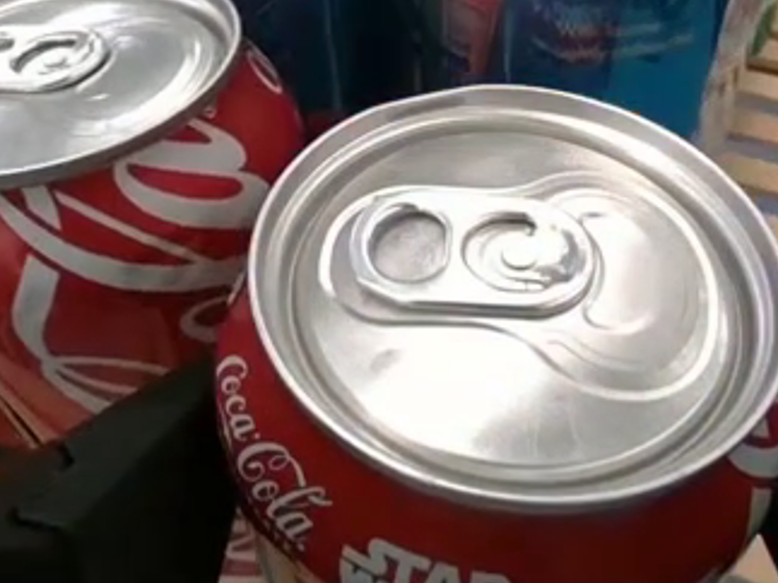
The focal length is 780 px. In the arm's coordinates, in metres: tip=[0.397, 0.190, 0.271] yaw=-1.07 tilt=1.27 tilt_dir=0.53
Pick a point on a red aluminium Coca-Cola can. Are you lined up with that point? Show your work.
Red aluminium Coca-Cola can: at (511, 381)
Spot straight below the gripper: (488, 380)
Offset right in the image: about 0.001 m
Offset up in the image: about -0.022 m
Image right, in the arm's axes = (cos(yaw), sin(yaw)) = (cos(-1.07), sin(-1.07)) = (0.480, -0.877)
Image up, in the arm's axes = (-sin(yaw), cos(yaw)) = (0.877, 0.480)
Move = offset right * image right + offset up * image up = 0.001 * (0.480, -0.877) + (-0.022) * (0.877, 0.480) = (-0.019, -0.011) m
New position = tip + move = (0.397, 0.190) + (-0.019, -0.011) = (0.378, 0.179) m
Length of the move = sqrt((-0.019)^2 + (-0.011)^2) = 0.022 m
Lined up (within 0.02 m)? 0.022 >= 0.02, so no
